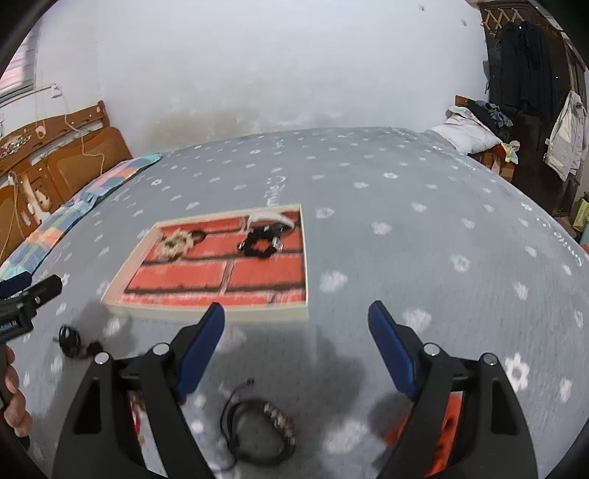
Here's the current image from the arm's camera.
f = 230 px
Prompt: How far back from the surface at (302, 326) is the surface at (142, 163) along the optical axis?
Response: It's 32 inches deeper.

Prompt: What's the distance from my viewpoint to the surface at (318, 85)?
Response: Looks like 46 inches.

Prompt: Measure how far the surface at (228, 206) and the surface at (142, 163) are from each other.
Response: ~39 inches

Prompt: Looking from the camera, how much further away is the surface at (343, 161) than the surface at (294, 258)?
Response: Estimated 15 inches.

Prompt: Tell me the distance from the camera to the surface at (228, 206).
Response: Maybe 21 inches.

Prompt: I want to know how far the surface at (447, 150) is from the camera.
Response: About 34 inches.

